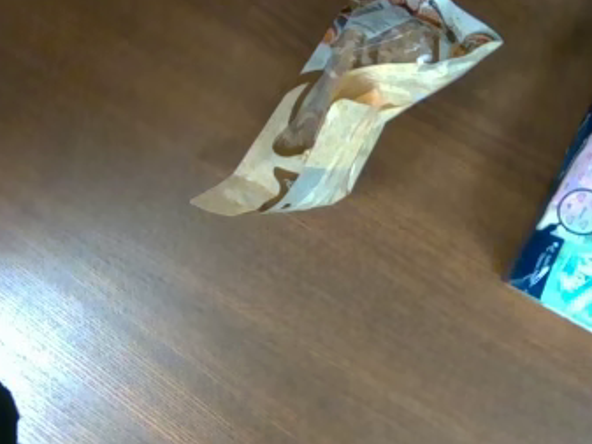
what depth is point (257, 204) at
Report lengths in centimeters. Leave out the unit. 37.7
what depth is point (16, 167) at
Report lengths in centimeters. Leave out the unit. 46.2
what depth is point (522, 236) at
Report lengths in centimeters. Leave out the unit. 37.7
what depth is point (187, 378) at
Report lengths in centimeters. Leave out the unit. 42.4
what depth is point (492, 35) at
Report lengths in centimeters. Leave out the unit. 30.8
what depth is point (383, 413) at
Report lengths in centimeters. Leave out the unit. 39.2
From point (383, 413), how far is point (522, 236) (centimeters)? Leave out the unit. 15.5
what is distance of point (489, 381) to the camera
Report lengths in centimeters. Leave out the unit. 37.8
